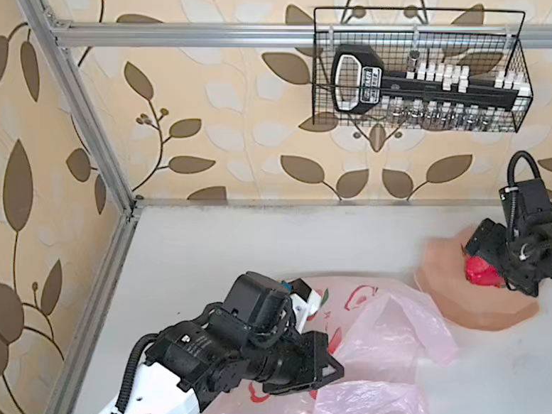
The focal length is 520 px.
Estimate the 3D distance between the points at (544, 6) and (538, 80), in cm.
15.1
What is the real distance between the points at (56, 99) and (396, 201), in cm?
74.8
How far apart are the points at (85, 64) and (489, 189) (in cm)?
89.3
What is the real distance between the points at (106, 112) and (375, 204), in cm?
61.9
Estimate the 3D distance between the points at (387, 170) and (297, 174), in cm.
20.8
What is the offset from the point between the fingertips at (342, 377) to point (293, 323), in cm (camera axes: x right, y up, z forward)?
-5.9, 8.7, -8.8
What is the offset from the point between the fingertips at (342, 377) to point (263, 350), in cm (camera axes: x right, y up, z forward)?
-9.1, 5.9, -11.9
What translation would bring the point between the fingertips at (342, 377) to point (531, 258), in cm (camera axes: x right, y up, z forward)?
24.5, 16.7, -5.5
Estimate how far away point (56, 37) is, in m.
0.94
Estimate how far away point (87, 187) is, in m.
1.12
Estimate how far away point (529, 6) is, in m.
0.91
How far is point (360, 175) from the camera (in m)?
1.21
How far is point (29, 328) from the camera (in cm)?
90.8
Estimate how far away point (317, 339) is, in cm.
65.0
